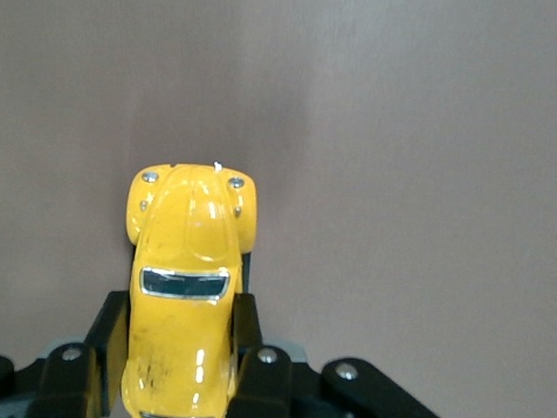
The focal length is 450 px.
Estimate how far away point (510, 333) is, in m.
0.188
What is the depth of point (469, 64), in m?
0.184
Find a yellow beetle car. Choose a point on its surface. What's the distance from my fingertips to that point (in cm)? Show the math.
Where the fingertips would meet: pixel (183, 319), depth ≈ 16.4 cm
Yellow beetle car: pixel (191, 221), depth ≈ 15.4 cm
Ahead = object depth - fingertip depth = 15.4 - 16.4 = -1.0 cm
Right of the fingertips ≈ 0.3 cm
Down from the fingertips ≈ -3.7 cm
Total distance = √(ahead² + right² + down²) = √((-1.0)² + 0.3² + (-3.7)²) = 3.8 cm
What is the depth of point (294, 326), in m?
0.193
